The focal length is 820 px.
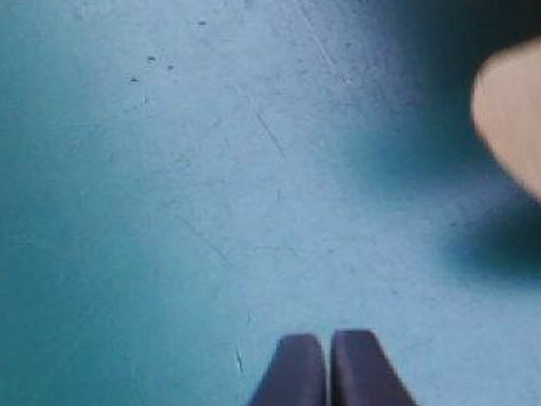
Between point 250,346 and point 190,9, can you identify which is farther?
point 190,9

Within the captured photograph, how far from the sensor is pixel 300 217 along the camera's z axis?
32.4cm

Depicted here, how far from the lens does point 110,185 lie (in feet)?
1.104

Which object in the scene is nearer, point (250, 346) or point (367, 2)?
point (250, 346)

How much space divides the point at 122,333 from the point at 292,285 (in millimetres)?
64

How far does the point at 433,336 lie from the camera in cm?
29.7

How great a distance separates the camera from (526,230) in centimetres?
31.4

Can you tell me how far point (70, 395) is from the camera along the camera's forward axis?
29.7 cm

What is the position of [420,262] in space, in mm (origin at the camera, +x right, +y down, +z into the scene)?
(57, 23, 311)

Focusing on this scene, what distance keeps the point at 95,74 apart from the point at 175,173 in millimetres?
64

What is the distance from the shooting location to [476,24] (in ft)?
1.191

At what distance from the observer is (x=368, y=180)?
1.081 feet

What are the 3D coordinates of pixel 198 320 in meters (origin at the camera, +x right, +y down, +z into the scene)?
(-0.026, 0.043, 0.307)

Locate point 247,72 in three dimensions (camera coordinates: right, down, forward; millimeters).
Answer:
(-10, -57, 359)

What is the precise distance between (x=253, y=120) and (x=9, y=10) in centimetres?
13.0

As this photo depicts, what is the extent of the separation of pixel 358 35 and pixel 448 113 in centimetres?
5.6

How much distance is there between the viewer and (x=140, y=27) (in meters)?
0.374

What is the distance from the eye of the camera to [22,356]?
305mm

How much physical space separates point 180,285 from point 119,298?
0.076ft
